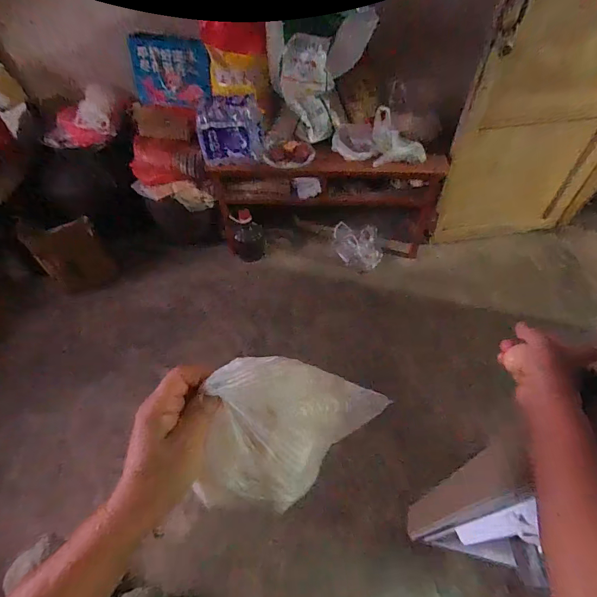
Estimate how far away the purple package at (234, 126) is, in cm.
147.9
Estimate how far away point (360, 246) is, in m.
1.769
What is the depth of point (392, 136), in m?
1.435
